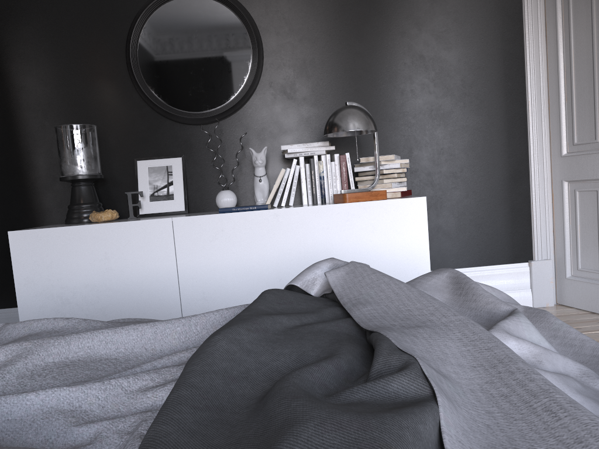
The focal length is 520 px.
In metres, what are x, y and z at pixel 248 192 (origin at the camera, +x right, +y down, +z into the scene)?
(-0.36, -0.30, 3.62)

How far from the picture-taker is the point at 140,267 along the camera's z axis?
298 centimetres

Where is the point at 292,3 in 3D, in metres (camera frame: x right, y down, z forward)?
(-0.05, -1.57, 3.52)

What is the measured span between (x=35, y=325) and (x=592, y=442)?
3.99ft

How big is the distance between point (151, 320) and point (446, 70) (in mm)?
2920

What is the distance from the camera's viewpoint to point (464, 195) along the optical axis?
3686 millimetres

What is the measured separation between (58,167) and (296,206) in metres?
1.68

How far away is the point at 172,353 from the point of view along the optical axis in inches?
43.8

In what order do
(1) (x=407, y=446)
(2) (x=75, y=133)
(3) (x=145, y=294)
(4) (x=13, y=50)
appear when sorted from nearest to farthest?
(1) (x=407, y=446) < (3) (x=145, y=294) < (2) (x=75, y=133) < (4) (x=13, y=50)

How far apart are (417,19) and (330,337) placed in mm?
3176

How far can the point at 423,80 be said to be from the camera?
142 inches

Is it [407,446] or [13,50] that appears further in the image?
[13,50]

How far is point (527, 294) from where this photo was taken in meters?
3.73

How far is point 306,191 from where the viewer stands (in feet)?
10.9

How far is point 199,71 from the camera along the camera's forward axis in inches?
138

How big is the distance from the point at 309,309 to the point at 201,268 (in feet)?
6.05

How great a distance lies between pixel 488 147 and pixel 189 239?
2.18 meters

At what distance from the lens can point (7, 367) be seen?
0.90 meters

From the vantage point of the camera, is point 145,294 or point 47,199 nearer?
point 145,294

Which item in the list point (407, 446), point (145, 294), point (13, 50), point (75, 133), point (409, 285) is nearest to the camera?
point (407, 446)

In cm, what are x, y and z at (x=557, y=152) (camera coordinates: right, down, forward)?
(180, -58, 362)

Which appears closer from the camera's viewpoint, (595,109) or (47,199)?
(595,109)

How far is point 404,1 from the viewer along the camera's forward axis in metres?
3.55
